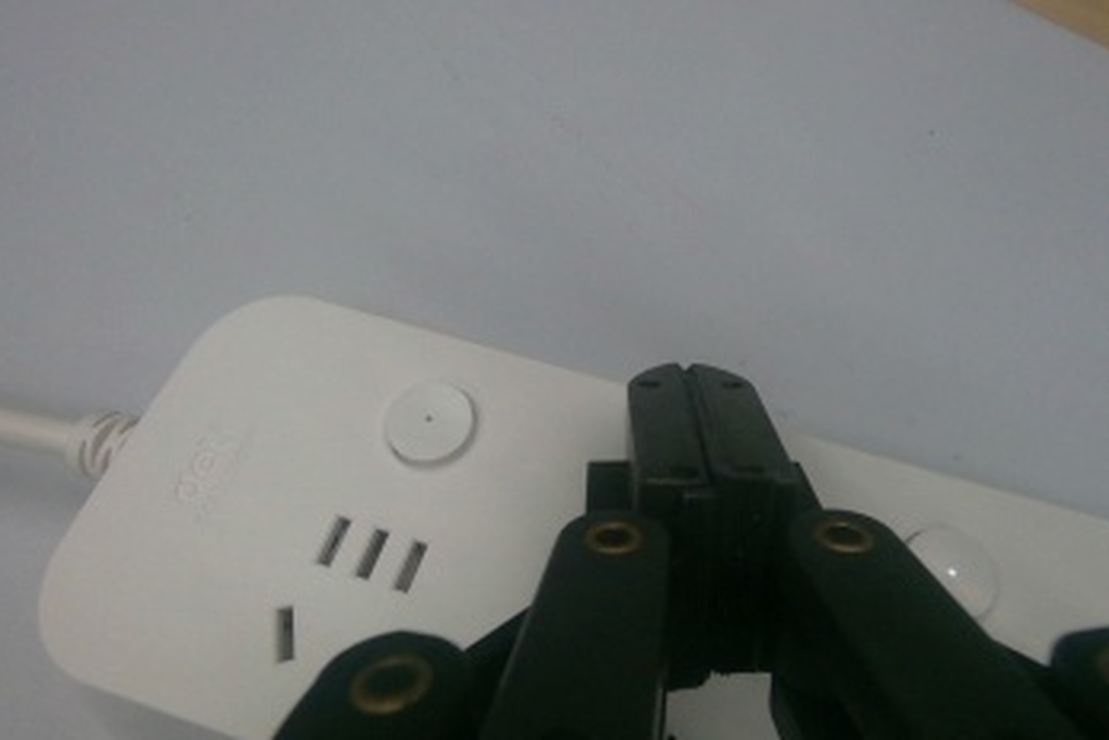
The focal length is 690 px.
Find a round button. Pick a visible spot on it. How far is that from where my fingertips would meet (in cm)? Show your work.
Where the fingertips would meet: pixel (662, 435), depth ≈ 11.2 cm
Round button: pixel (431, 416), depth ≈ 11.2 cm
Forward = object depth - fingertip depth = 11.2 - 11.2 = 0.0 cm
Right of the fingertips ≈ -3.7 cm
Down from the fingertips ≈ -0.3 cm
Total distance = √(forward² + right² + down²) = √(0.0² + (-3.7)² + (-0.3)²) = 3.7 cm
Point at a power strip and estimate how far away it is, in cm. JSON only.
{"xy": [333, 502], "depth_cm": 10.6}
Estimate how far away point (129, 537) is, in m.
0.103
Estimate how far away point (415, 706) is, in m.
0.052
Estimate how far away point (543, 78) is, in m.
0.191
